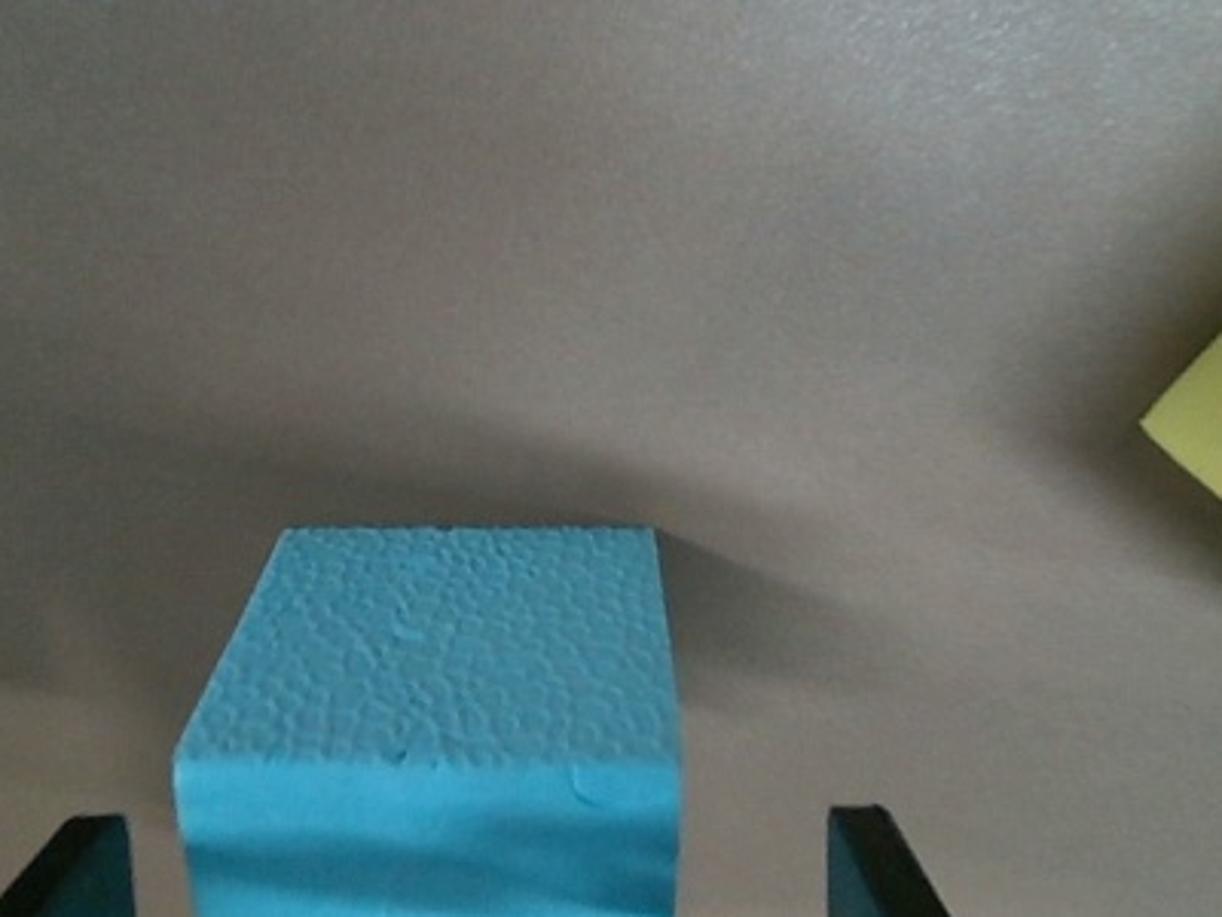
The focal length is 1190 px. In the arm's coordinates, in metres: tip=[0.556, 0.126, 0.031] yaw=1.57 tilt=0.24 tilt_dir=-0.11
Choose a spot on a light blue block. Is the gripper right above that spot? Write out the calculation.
Light blue block: pixel (426, 768)
Where the gripper would land: (482, 823)
Gap right in the picture ≈ -0.003 m
Gap up in the picture ≈ 0.028 m
Picture right, in the arm's axes = (cos(yaw), sin(yaw)) = (cos(1.57), sin(1.57)) = (0.001, 1.000)
Picture up, in the arm's axes = (-sin(yaw), cos(yaw)) = (-1.000, 0.001)
Move = gap right * picture right + gap up * picture up = -0.003 * (0.001, 1.000) + 0.028 * (-1.000, 0.001) = (-0.028, -0.003) m
Goal = tip + move = (0.556, 0.126) + (-0.028, -0.003) = (0.528, 0.123) m
Distance to move = sqrt((-0.028)^2 + (-0.003)^2) = 0.028 m
Lined up (within 0.02 m)? 0.028 >= 0.02, so no
